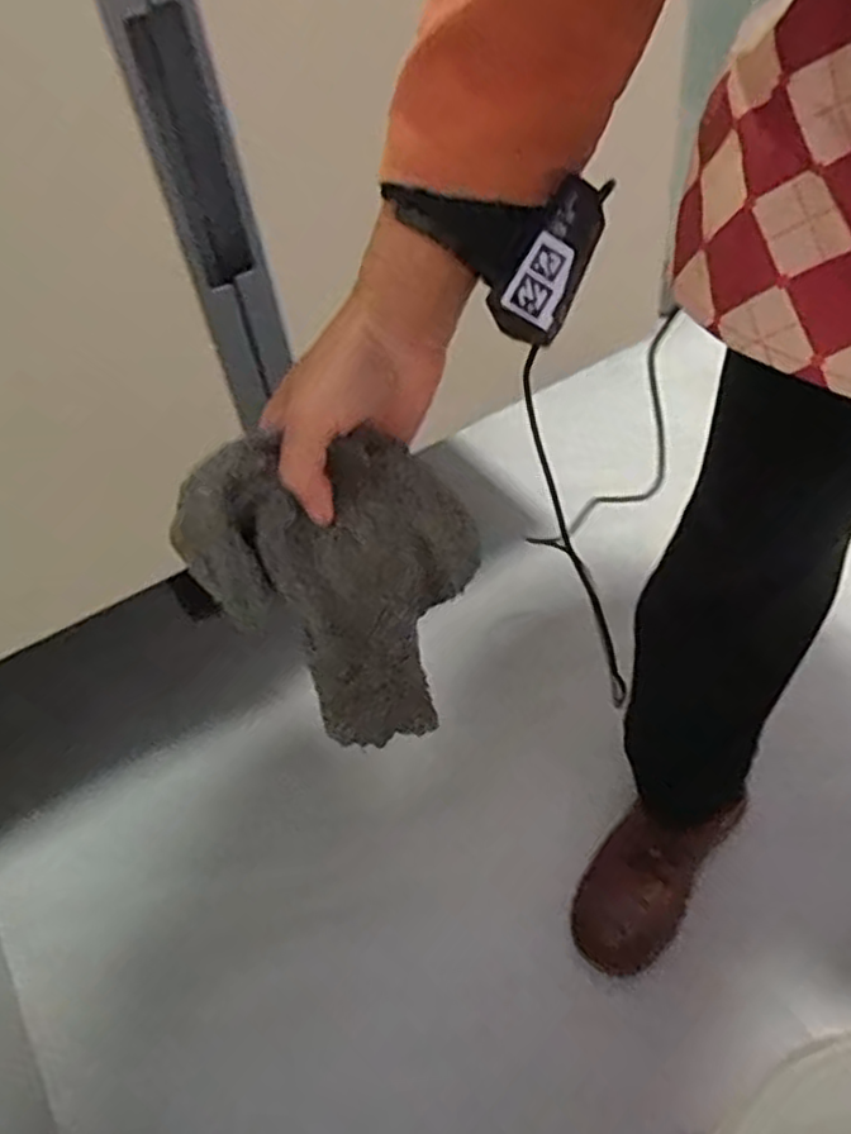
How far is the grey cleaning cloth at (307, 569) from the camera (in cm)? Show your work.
Edges: (361, 428), (361, 747)
True size ≈ 16.7 cm
Apparent size = 747 − 428 = 319 px
Focal length ≈ 840 px
Depth = focal length × true size / apparent size = 840 × 16.7 / 319 = 44.0 cm
